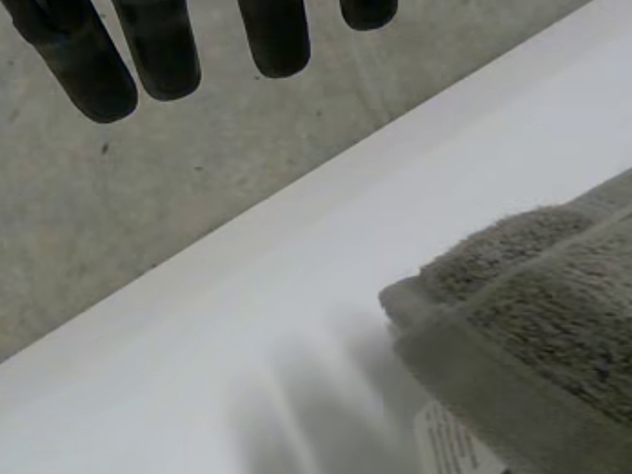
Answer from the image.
> Need depth of the surface at (x=269, y=89) from the camera. I need it in meters. Roughly is fine. Tell me briefly.
Maybe 0.59 m.
> closer to camera: the surface at (x=169, y=429) or the surface at (x=167, y=255)? Answer in a sentence.
The surface at (x=169, y=429) is the nearer one.
> How much is the distance from the surface at (x=169, y=429) to the surface at (x=269, y=89) (meters)? Roughly is fine. Tell me briefly.
Just about 0.37 m.
> Range to the surface at (x=238, y=138) (meters)? Roughly is fine. Answer in a sentence.
I'd estimate 0.60 m.
> So how far is the surface at (x=167, y=255) from the surface at (x=238, y=138) (meters)? Roughly is fine. Tell me briefly.
Straight line: 0.11 m.
> How distant is the surface at (x=211, y=115) from the surface at (x=442, y=104) (meters)? Roughly is fine. Tell me briefly.
Best guess: 0.18 m.
> camera to the surface at (x=302, y=193) distance pls
I need it in meters. Roughly is fine. Tell me briefly.
Maybe 0.54 m.
